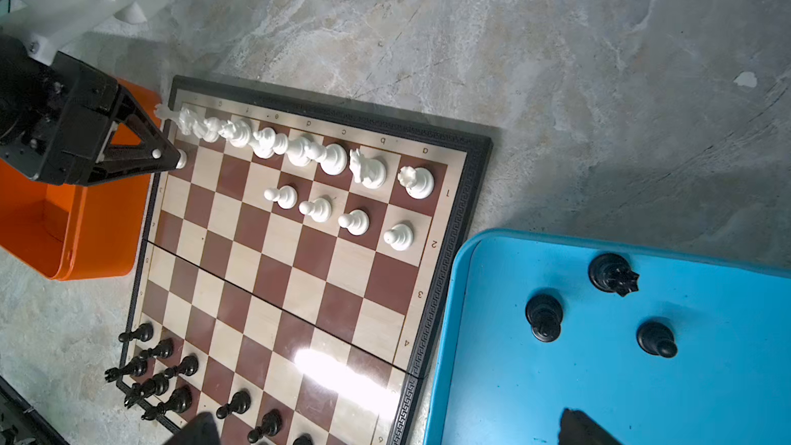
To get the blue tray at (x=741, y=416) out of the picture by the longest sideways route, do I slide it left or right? left
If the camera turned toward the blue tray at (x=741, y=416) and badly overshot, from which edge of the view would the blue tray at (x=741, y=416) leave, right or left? left
